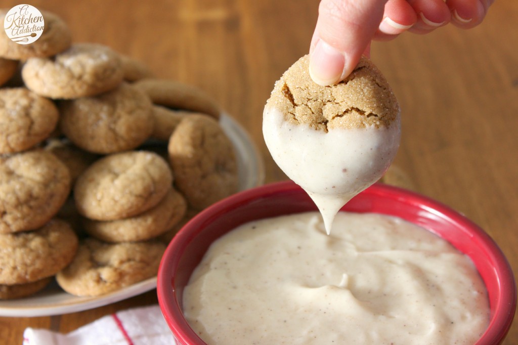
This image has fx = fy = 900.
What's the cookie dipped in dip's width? 4.1 cm
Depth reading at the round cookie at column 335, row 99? 27.4 cm
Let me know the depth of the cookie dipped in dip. 27.2 cm
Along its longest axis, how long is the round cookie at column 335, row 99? 3.9 cm
